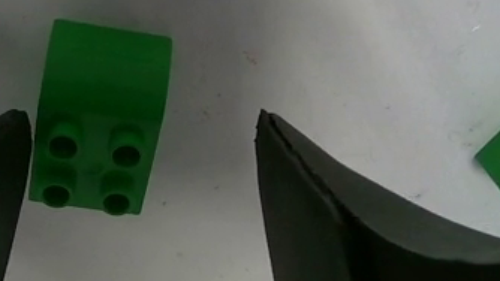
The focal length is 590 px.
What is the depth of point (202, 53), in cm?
16.0
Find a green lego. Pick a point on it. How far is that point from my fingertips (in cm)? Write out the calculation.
Where the fingertips would meet: at (141, 125), depth ≈ 14.9 cm
Green lego: at (104, 87), depth ≈ 14.5 cm
Ahead = object depth - fingertip depth = 14.5 - 14.9 = -0.4 cm
Right of the fingertips ≈ -0.9 cm
Down from the fingertips ≈ -1.0 cm
Straight-line distance = √(ahead² + right² + down²) = √((-0.4)² + (-0.9)² + (-1.0)²) = 1.4 cm
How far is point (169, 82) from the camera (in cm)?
16.4
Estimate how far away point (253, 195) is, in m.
0.186
